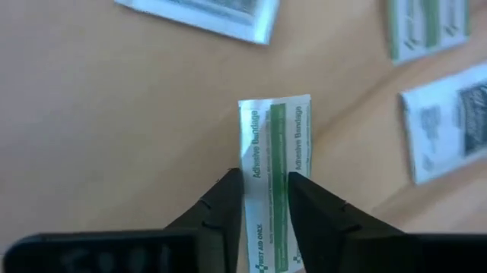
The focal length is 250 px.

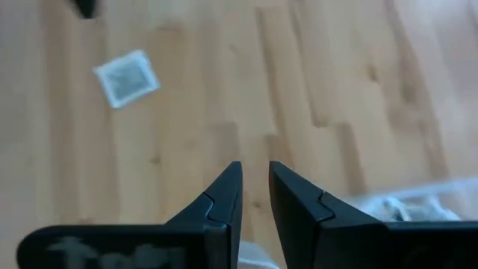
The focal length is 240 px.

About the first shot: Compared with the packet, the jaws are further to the left in the image.
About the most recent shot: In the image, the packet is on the left.
